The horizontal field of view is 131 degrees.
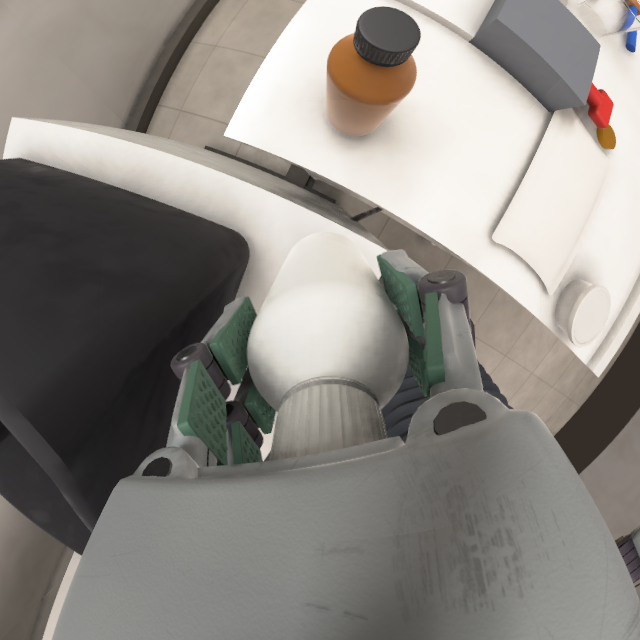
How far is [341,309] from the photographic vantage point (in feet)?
0.29

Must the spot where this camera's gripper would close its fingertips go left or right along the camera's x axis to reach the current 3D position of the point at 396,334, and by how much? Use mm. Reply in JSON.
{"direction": "right", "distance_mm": 24}

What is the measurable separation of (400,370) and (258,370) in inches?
2.02

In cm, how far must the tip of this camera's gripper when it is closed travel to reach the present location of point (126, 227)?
15.5

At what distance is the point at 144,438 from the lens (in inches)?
4.63

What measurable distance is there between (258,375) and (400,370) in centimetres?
5.2

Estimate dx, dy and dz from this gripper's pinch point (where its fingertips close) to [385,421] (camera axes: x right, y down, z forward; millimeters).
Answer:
(142, 219, 455)

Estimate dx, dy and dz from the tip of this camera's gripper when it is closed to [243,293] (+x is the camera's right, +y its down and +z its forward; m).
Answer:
(-0.084, -0.035, 0.159)

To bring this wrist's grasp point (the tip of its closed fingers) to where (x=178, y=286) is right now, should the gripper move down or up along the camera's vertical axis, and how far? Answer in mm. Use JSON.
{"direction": "up", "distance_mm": 24}

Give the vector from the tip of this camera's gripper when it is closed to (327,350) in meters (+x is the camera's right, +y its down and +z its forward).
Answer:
(-0.001, 0.002, -0.046)

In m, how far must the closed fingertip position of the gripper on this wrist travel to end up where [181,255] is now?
0.10

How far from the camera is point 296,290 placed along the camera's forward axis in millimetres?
97

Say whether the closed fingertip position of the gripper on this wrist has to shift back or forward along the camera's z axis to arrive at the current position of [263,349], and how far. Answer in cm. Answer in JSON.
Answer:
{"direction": "back", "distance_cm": 3.5}

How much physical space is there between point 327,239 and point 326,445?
14.4 centimetres

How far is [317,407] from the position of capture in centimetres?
6.7

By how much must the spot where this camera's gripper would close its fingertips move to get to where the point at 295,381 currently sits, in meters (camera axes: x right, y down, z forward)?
(-0.010, 0.012, -0.047)

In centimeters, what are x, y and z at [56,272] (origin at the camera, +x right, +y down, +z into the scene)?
(-11.8, -2.1, 8.5)

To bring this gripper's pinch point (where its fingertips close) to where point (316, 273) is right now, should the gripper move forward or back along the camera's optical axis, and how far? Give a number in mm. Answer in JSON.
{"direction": "back", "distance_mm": 22}

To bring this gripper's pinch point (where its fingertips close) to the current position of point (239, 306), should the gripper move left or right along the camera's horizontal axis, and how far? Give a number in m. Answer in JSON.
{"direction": "left", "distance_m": 0.040}

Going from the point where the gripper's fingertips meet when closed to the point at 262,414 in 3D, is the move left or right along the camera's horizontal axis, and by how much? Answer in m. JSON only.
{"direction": "left", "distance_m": 0.028}
